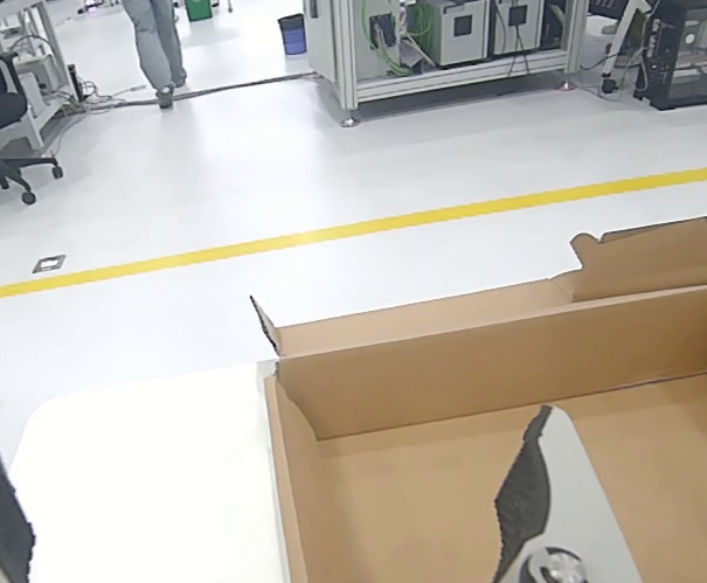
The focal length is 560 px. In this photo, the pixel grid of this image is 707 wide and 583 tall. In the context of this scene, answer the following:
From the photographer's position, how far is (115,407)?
0.440 metres

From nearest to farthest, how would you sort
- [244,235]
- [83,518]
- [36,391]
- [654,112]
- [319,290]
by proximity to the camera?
[83,518], [36,391], [319,290], [244,235], [654,112]

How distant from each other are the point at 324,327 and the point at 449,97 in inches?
113.83

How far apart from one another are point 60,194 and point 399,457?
286.7cm

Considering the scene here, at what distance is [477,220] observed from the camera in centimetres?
218.2

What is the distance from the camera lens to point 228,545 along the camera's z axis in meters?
0.334

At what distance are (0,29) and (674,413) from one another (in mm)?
3667

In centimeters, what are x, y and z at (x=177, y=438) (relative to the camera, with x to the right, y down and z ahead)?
(-13.5, 11.3, 41.1)

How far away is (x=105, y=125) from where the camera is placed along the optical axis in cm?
357.1

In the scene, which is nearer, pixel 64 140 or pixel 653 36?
pixel 653 36

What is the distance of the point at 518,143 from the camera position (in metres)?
2.707

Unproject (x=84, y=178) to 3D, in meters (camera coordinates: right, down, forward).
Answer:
(-1.405, -0.617, 2.857)

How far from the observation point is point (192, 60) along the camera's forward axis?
14.653 feet

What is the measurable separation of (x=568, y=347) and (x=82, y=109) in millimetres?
4249

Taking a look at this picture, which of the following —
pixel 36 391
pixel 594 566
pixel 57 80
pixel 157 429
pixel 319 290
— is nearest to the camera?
pixel 594 566

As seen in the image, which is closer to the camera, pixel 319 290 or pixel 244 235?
pixel 319 290

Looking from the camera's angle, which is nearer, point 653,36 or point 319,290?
point 319,290

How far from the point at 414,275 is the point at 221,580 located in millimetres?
1643

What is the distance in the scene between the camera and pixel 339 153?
280.1cm

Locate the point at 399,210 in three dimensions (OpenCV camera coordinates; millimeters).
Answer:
(168, -303, 2283)

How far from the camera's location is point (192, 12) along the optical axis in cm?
557.3

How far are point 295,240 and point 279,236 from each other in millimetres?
70

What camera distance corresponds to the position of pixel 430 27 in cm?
314.0
